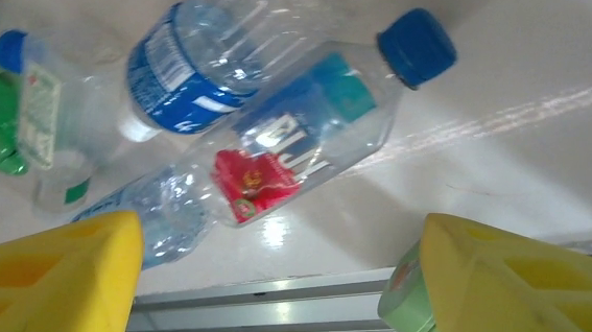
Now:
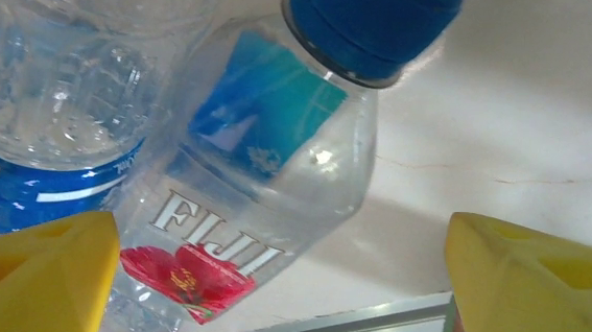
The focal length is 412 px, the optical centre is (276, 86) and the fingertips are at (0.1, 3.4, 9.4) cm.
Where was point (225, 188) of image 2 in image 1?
[320, 116]
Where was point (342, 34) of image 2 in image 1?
[404, 59]
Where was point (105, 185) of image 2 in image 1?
[229, 108]
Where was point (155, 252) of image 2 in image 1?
[243, 156]
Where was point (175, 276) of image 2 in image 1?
[248, 175]
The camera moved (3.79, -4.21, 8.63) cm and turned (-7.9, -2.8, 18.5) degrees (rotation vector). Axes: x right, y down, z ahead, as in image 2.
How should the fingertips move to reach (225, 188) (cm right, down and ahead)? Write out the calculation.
Match in image 1: (320, 116)
Lens distortion: small
With the camera's turn undone = (320, 116) rotated by (7.9, 2.8, -18.5) degrees = (338, 41)
Shift in y = 41 - 188 = -147 px
Pixels from centre = 41 - 86 = -45 px
Depth = (focal length * move down - pixels from centre * move ahead) / shift = (412 * (-4.21) - (-45) * 8.63) / (-147) = (-1734.52 - (-388.35)) / (-147) = -1346.17 / (-147) = 9.2 cm
Right of the camera = (x - centre x) * depth / focal length = (225 - 276) * 9.2 / 412 = -1.1 cm
Down from the camera = (y - centre y) * depth / focal length = (188 - 86) * 9.2 / 412 = 2.3 cm
From the fingertips = (right, down, depth) - fingertips = (-1.1, 2.3, 9.2) - (0.1, 3.4, 9.4) = (-1.2, -1.1, -0.2) cm
Between the fingers? maybe
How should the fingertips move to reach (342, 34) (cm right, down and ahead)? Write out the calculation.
Match in image 1: (404, 59)
Lens distortion: small
With the camera's turn undone = (404, 59) rotated by (7.9, 2.8, -18.5) degrees = (404, -43)
Shift in y = -43 - 34 = -77 px
Pixels from centre = -43 - 86 = -129 px
Depth = (focal length * move down - pixels from centre * move ahead) / shift = (412 * (-4.21) - (-129) * 8.63) / (-77) = (-1734.52 - (-1113.27)) / (-77) = -621.25 / (-77) = 8.1 cm
Right of the camera = (x - centre x) * depth / focal length = (342 - 276) * 8.1 / 412 = 1.3 cm
Down from the camera = (y - centre y) * depth / focal length = (34 - 86) * 8.1 / 412 = -1.0 cm
From the fingertips = (right, down, depth) - fingertips = (1.3, -1.0, 8.1) - (0.1, 3.4, 9.4) = (1.2, -4.4, -1.3) cm
Between the fingers? no
